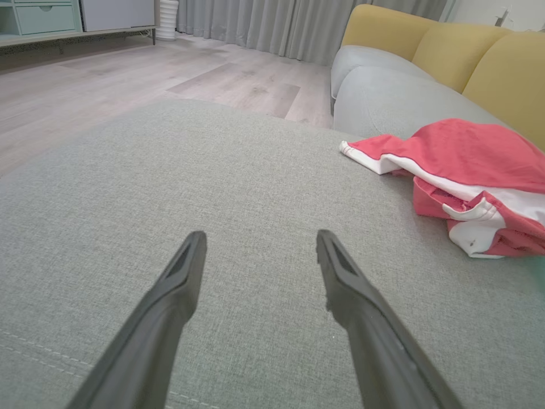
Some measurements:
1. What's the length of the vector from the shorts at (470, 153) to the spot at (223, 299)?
11.9 in
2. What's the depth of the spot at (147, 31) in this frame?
110.3 in
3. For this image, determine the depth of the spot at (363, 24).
98.6 in
